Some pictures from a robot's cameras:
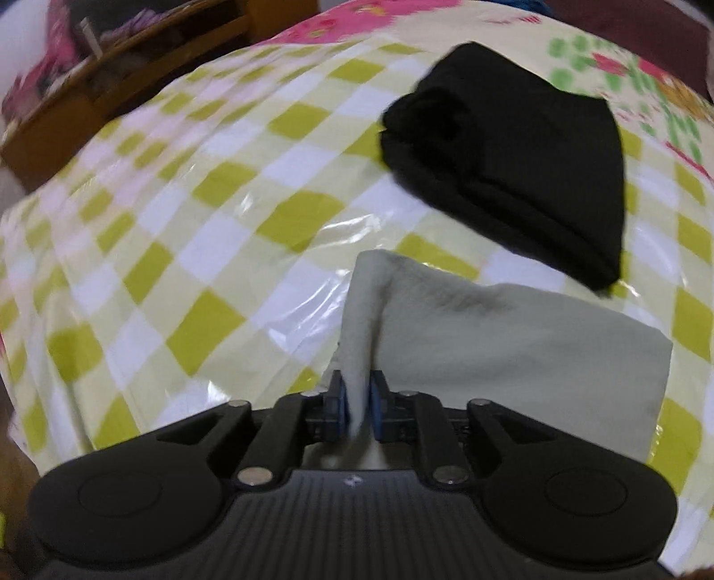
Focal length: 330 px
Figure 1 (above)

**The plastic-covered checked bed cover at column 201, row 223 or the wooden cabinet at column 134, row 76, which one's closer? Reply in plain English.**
The plastic-covered checked bed cover is closer.

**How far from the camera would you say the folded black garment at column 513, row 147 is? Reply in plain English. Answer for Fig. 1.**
21.5 cm from the camera.

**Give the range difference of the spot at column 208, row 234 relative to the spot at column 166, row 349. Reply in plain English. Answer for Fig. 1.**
About 4.6 cm.

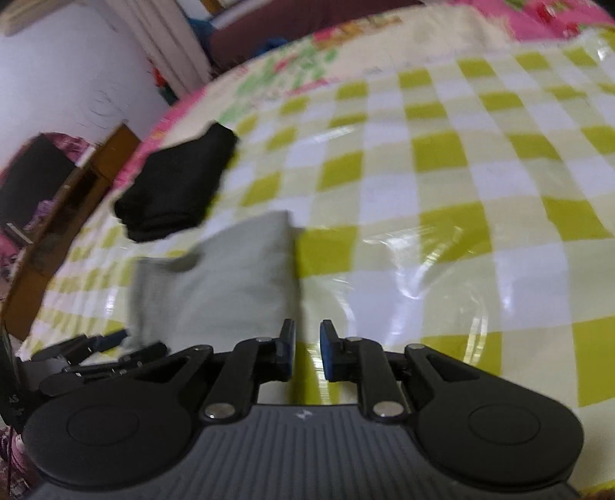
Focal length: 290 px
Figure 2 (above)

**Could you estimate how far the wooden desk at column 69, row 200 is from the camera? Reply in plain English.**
Roughly 115.3 cm from the viewpoint.

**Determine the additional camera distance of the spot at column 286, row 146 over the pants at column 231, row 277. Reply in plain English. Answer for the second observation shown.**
That's about 15.1 cm.

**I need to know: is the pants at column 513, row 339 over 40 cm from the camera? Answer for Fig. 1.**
no

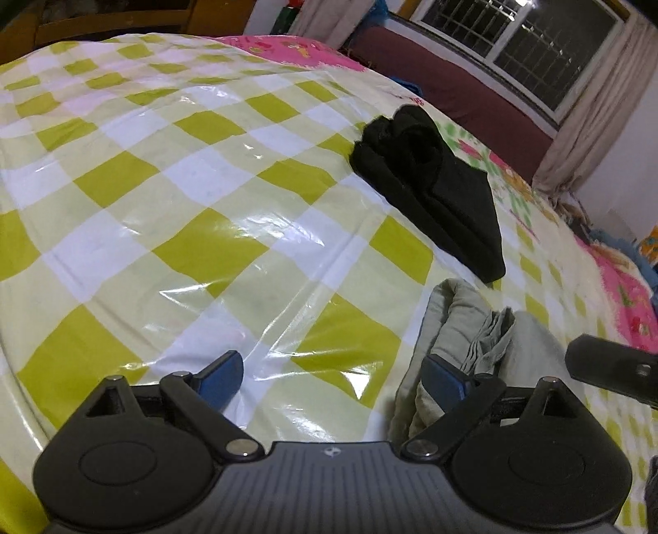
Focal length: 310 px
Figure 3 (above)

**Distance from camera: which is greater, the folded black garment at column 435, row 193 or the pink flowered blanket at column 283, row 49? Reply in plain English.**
The pink flowered blanket is deeper.

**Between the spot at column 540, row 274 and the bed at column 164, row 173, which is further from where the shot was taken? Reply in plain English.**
The more distant is the spot at column 540, row 274.

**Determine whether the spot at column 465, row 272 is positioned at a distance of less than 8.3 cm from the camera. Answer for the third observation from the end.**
no

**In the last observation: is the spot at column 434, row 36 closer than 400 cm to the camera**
yes

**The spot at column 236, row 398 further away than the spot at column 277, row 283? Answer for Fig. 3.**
no

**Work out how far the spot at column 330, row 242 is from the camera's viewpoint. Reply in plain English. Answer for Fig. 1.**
The spot at column 330, row 242 sits about 22.9 cm away.

